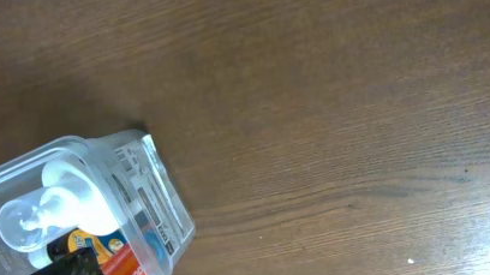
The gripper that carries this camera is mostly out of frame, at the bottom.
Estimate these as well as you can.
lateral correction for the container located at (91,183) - left
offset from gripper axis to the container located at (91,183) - left: 0.125 m / down: 0.063 m
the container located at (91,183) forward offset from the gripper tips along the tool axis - 0.136 m
